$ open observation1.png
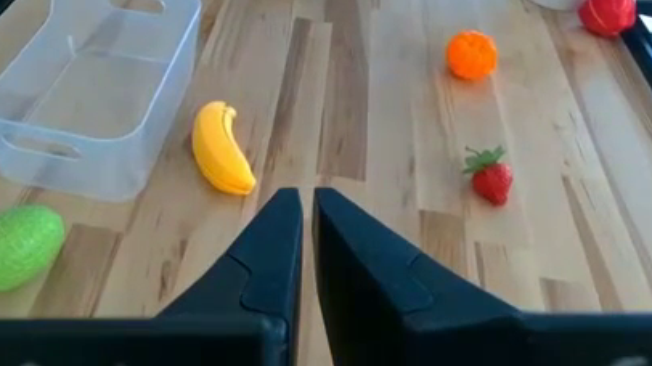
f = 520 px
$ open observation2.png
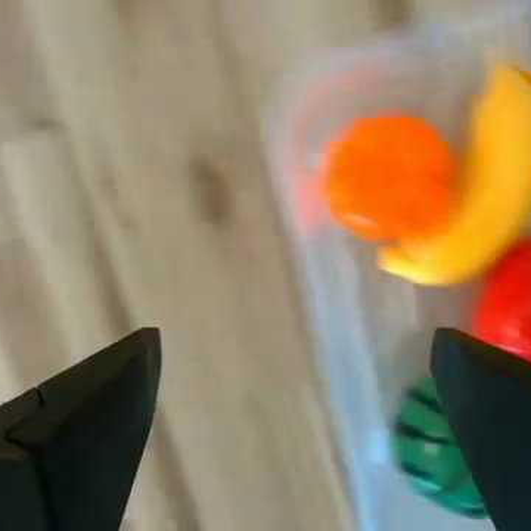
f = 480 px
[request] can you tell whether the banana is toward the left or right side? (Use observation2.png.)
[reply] right
